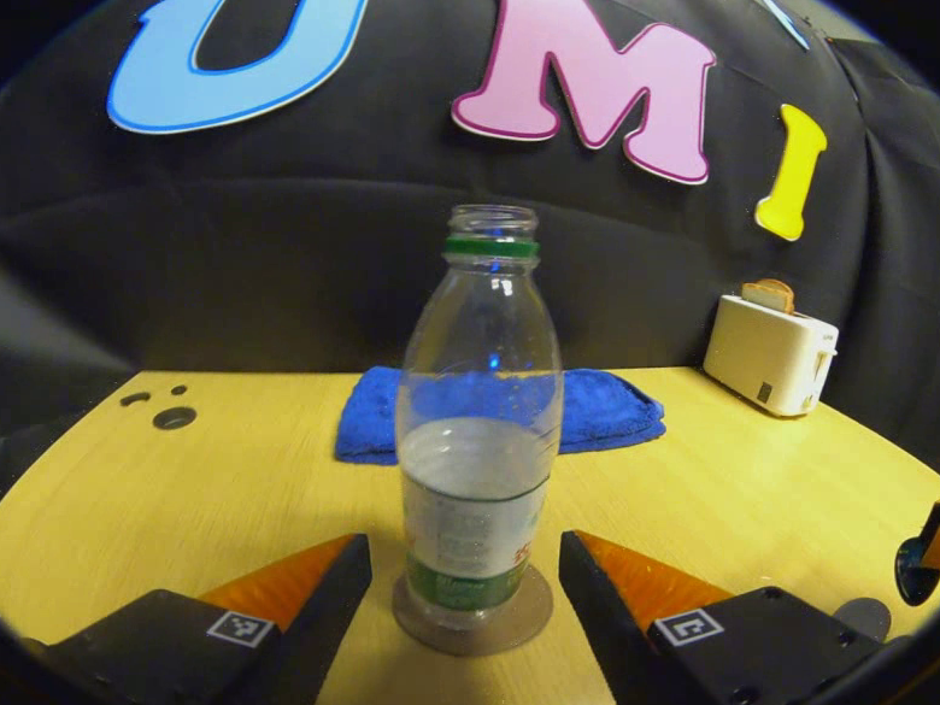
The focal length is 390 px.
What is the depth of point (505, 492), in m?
0.113
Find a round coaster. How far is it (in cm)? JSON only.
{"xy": [521, 617], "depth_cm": 16.4}
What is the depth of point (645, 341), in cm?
52.1
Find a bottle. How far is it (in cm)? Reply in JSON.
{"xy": [479, 394], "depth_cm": 10.6}
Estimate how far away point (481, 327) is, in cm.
10.3
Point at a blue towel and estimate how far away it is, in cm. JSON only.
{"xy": [612, 418], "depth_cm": 36.5}
